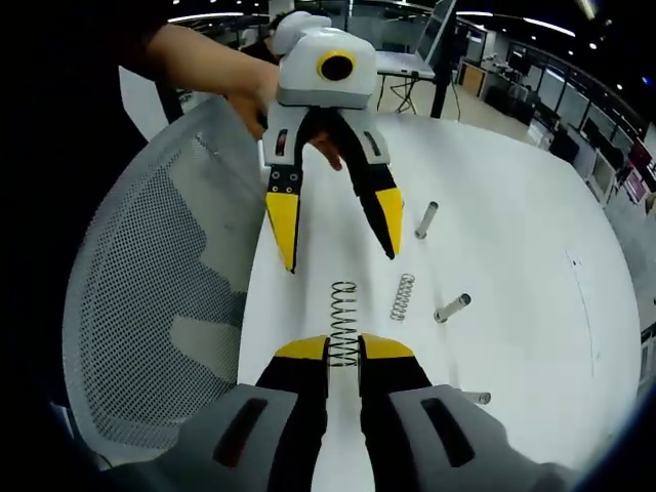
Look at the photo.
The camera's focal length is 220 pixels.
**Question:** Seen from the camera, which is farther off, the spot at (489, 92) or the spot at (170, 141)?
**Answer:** the spot at (489, 92)

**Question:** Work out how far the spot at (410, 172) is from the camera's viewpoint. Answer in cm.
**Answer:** roughly 35.5 cm

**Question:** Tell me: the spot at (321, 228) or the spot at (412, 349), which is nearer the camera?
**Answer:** the spot at (412, 349)

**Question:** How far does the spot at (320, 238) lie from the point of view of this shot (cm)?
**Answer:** roughly 27.6 cm

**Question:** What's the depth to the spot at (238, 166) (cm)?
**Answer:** roughly 28.3 cm

